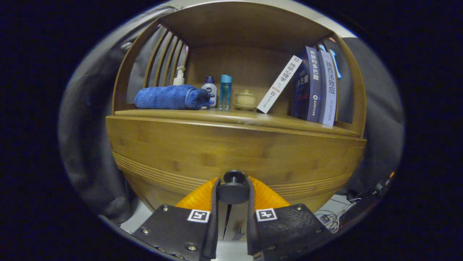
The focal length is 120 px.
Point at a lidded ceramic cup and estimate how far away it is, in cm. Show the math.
Pixel: (245, 99)
Endpoints: (235, 100), (255, 100)
Apparent size = 255 - 235 = 20 px
True size ≈ 6.5 cm
Depth = focal length · true size / apparent size = 120 · 6.5 / 20 = 39.0 cm
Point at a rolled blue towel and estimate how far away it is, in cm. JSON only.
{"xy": [172, 97], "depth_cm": 19.8}
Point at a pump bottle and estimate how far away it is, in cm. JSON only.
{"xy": [179, 76], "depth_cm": 36.0}
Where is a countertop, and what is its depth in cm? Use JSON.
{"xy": [238, 116], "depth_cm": 14.9}
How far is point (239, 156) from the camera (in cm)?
14.9
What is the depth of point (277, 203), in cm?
8.2
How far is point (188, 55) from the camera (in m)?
0.411
